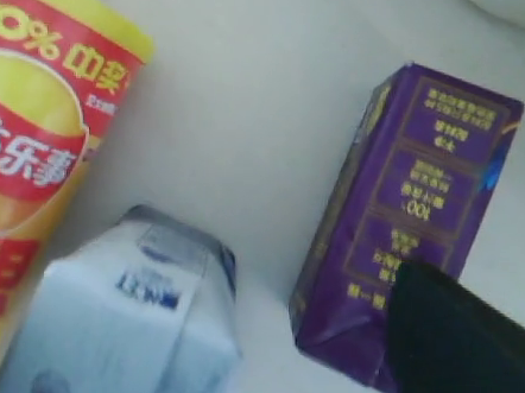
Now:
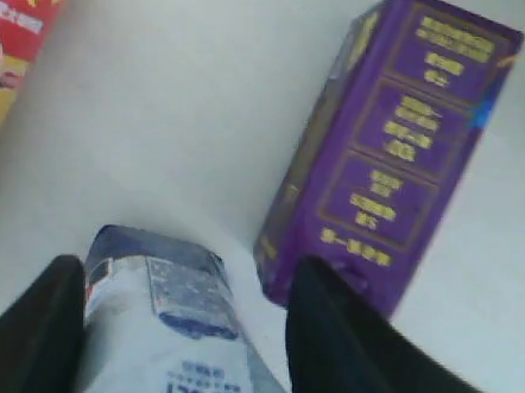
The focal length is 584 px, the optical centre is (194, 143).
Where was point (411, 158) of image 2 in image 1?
[426, 217]
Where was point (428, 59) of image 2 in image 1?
[436, 127]
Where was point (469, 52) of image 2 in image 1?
[473, 120]
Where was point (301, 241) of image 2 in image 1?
[330, 295]
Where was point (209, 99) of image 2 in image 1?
[244, 164]
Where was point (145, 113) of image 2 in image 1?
[186, 178]
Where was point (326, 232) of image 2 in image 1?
[351, 287]
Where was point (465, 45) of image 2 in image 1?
[468, 114]
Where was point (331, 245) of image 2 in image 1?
[357, 300]
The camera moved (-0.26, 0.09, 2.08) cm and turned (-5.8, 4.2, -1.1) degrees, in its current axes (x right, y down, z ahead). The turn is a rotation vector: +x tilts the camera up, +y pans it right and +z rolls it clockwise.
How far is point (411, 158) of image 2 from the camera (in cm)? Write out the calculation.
In image 1: (426, 217)
Lens distortion: small
With the camera's turn undone = (426, 217) rotated by (5.8, -4.2, 1.1) degrees = (375, 160)
Disparity in x = 375 - 411 = -36 px
Pixels from centre = 375 - 194 = 181 px
Depth = (focal length · move right - pixels from centre · move ahead) / disparity = (584 · (-0.26) - 181 · 2.08) / (-36) = (-151.84 - 376.48) / (-36) = -528.32 / (-36) = 14.7 cm
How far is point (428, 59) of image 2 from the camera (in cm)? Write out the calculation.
In image 1: (436, 127)
Lens distortion: small
With the camera's turn undone = (436, 127) rotated by (5.8, -4.2, 1.1) degrees = (390, 73)
Disparity in x = 390 - 428 = -38 px
Pixels from centre = 390 - 194 = 196 px
Depth = (focal length · move right - pixels from centre · move ahead) / disparity = (584 · (-0.26) - 196 · 2.08) / (-38) = (-151.84 - 407.68) / (-38) = -559.52 / (-38) = 14.7 cm
